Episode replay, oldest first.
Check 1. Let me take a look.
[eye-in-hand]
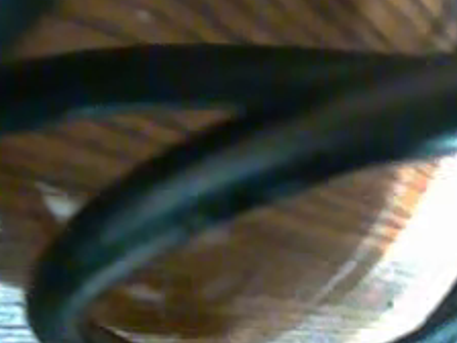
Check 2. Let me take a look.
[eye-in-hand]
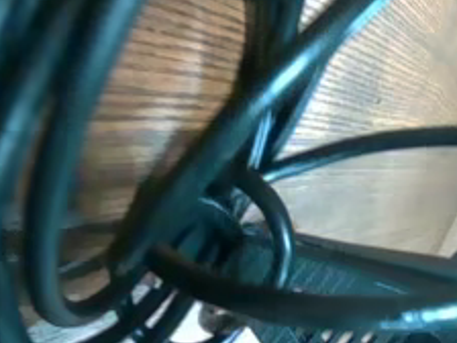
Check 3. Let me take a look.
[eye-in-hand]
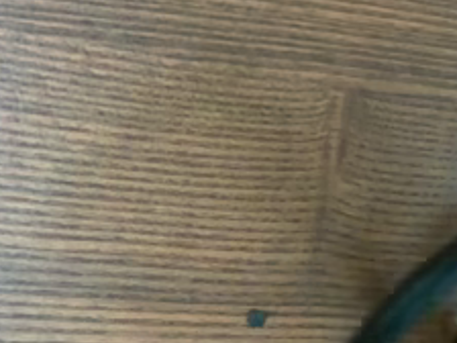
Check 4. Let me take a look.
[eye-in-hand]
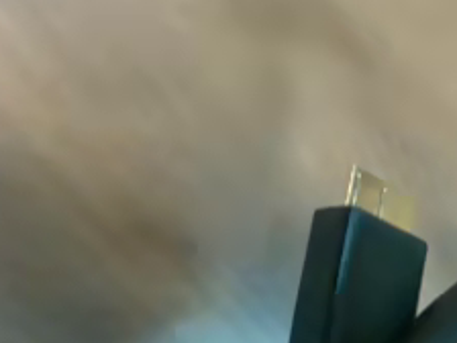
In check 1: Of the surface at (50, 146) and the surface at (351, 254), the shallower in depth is the surface at (50, 146).
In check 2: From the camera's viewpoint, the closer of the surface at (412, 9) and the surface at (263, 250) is the surface at (263, 250).
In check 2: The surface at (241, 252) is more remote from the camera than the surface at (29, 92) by 3.5 inches.
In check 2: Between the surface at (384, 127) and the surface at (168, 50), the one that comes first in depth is the surface at (168, 50).
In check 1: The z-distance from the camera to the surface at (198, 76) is 2.6 inches.
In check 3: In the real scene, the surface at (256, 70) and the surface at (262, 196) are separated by 1.1 inches, point to point.
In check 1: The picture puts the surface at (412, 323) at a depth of 6.5 inches.
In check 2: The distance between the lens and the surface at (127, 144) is 6.3 inches.
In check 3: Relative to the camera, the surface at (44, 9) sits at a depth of 5.6 inches.
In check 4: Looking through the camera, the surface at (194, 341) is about 4.3 inches away.
